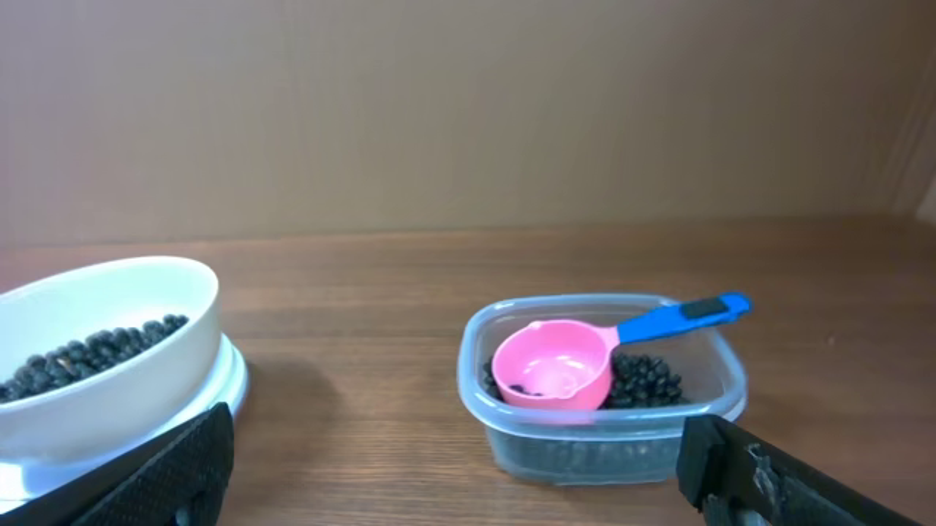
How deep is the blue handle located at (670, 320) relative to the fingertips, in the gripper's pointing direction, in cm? about 17.8cm
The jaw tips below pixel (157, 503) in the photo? no
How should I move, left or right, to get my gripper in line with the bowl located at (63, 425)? left
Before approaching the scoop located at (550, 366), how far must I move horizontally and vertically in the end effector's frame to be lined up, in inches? right by 2.3in, down by 4.9in
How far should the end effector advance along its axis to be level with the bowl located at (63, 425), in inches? about 4.5in
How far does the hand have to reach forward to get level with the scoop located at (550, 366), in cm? about 18.9cm
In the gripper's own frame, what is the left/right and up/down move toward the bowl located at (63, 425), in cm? left by 21.0cm, down by 10.9cm
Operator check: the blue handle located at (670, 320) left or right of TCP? right
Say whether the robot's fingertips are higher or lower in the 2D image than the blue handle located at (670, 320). lower
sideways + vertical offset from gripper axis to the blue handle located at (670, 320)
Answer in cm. right by 12.6cm, down by 8.2cm
